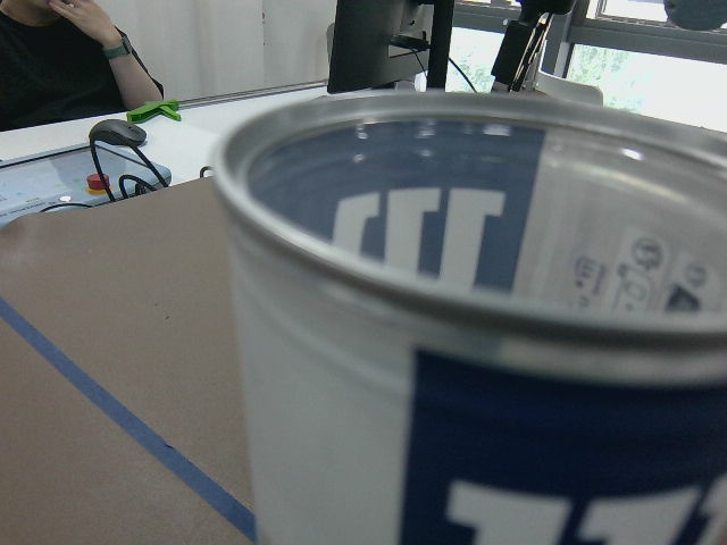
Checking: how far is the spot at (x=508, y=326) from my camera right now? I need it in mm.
98 millimeters
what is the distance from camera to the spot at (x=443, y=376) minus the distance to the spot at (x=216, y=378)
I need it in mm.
-230 millimeters
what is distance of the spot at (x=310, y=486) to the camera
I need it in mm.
138 millimeters
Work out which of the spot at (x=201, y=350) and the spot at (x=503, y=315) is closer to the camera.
the spot at (x=503, y=315)
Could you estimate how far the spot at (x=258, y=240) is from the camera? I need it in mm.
111 millimeters
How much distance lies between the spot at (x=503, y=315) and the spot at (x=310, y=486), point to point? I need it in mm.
75 millimeters
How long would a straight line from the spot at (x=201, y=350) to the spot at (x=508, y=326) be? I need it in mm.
296 millimeters
